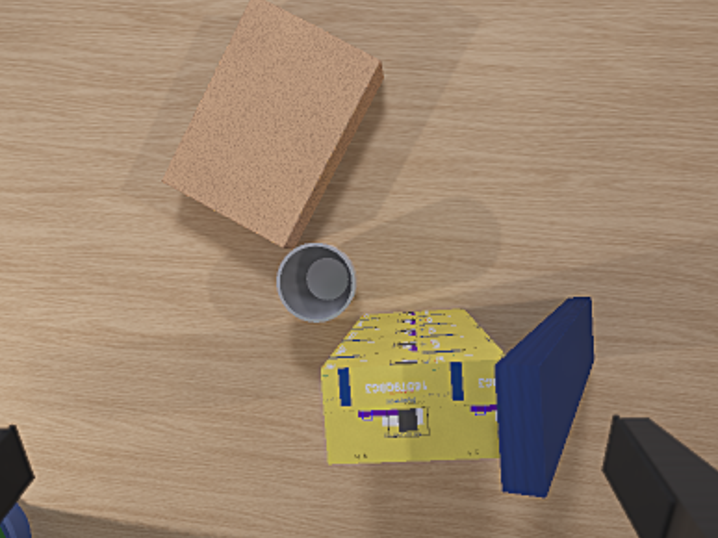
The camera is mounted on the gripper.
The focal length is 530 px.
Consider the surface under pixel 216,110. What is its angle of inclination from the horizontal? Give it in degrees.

0

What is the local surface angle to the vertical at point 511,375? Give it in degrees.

68

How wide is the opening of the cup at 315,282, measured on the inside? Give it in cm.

5

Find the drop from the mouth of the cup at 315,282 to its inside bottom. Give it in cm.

6

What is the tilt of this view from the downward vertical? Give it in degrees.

6

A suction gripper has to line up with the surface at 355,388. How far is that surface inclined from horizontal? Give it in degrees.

0

